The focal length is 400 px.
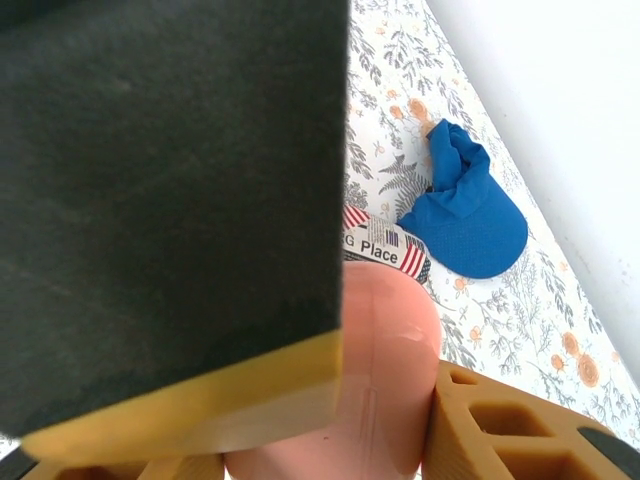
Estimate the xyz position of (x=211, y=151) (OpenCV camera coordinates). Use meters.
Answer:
(-0.009, -0.007, 0.033)

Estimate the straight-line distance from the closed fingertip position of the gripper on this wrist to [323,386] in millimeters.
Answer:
53

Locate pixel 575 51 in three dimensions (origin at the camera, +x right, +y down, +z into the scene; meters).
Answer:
(0.321, -0.237, 0.493)

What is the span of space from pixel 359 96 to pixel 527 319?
0.34m

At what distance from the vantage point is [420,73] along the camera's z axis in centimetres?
53.7

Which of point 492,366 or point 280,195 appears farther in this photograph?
point 492,366

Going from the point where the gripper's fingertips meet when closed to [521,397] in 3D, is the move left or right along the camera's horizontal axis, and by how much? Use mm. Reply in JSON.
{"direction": "right", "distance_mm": 37}

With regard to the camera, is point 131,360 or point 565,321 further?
point 565,321

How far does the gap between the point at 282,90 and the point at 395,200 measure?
16.93 inches

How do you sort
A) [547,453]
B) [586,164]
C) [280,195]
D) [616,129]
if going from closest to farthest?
1. [280,195]
2. [547,453]
3. [616,129]
4. [586,164]

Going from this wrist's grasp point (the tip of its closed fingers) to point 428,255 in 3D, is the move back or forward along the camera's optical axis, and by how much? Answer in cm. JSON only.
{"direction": "forward", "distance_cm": 31.9}

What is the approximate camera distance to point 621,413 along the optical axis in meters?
0.50

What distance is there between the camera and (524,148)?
1.916 feet

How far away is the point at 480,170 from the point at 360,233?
16.9 centimetres

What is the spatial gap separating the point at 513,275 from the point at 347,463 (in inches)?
19.04

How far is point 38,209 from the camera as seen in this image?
32 millimetres

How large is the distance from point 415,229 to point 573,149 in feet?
0.93

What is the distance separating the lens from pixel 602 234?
0.54 meters

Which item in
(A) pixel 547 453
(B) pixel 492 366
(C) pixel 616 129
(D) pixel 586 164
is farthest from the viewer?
(D) pixel 586 164

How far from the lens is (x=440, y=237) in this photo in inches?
17.10

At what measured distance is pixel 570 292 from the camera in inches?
20.95

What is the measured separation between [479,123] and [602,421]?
16.41 inches

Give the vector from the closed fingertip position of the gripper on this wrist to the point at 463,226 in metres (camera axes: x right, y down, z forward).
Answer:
(0.158, -0.048, 0.343)

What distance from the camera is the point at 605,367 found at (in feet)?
1.70

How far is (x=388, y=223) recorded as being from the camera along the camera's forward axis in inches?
16.09

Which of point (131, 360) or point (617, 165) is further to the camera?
point (617, 165)

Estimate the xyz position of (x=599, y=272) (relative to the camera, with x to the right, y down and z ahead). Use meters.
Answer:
(0.396, 0.047, 0.555)
